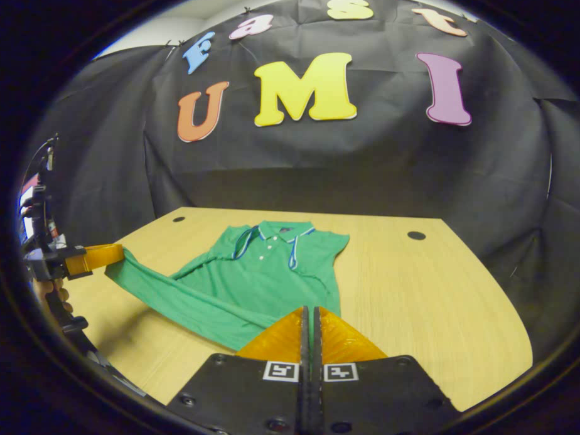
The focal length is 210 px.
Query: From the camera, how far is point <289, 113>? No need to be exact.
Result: About 58cm.
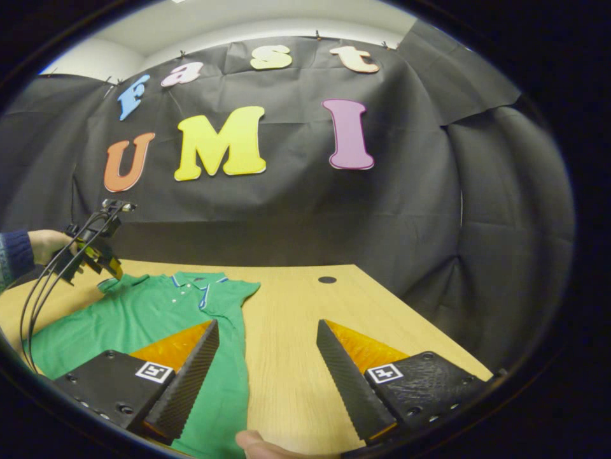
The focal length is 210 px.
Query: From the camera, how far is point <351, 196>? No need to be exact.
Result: About 65cm.
